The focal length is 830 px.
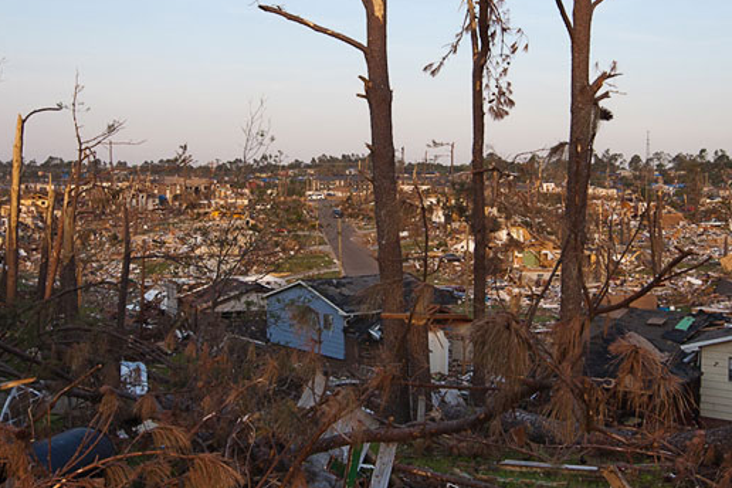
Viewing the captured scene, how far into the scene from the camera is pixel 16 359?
26.2ft

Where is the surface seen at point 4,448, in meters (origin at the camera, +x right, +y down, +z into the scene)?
(-1.69, 0.96, 3.97)

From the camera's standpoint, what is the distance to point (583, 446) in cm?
676

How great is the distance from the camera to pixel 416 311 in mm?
5667

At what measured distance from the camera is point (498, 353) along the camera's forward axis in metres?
4.79

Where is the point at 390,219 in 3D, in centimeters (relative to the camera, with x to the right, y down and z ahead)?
(32, -32, 1050)

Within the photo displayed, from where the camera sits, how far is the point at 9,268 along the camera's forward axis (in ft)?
57.6

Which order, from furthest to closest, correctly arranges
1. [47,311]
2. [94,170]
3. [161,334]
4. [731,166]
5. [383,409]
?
[731,166], [94,170], [161,334], [47,311], [383,409]

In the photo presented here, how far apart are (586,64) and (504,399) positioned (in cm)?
472

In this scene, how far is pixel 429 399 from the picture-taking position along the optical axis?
12246 millimetres

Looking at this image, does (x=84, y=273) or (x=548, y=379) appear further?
(x=84, y=273)

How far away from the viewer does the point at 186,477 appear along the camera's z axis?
4051 mm

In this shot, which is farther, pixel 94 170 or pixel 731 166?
pixel 731 166

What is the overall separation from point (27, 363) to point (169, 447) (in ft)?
13.0

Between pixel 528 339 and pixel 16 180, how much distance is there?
1816 cm

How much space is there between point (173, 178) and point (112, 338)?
57.4 ft

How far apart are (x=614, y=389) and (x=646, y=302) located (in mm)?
30638

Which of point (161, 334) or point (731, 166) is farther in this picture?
point (731, 166)

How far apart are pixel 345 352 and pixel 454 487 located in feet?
47.4

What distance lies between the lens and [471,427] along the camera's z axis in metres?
5.88

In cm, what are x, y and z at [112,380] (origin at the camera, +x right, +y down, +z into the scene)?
(-193, 104, 642)

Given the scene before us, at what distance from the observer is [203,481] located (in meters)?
3.99

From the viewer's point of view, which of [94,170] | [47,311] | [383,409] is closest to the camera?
[383,409]
